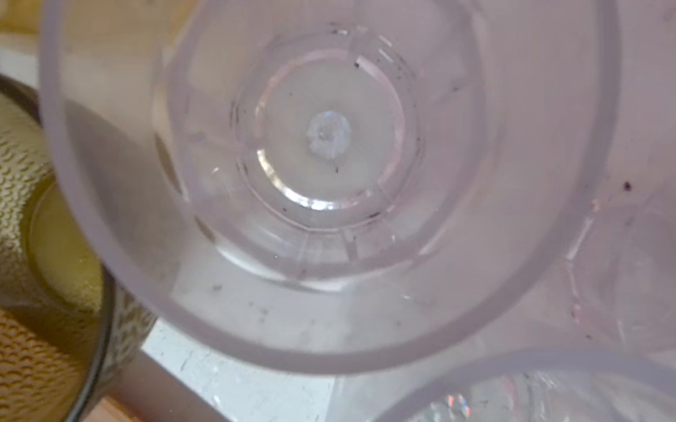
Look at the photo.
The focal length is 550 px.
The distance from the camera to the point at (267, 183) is 16.3 centimeters.
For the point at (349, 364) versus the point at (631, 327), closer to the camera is the point at (349, 364).
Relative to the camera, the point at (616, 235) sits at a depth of 16.9 centimeters.
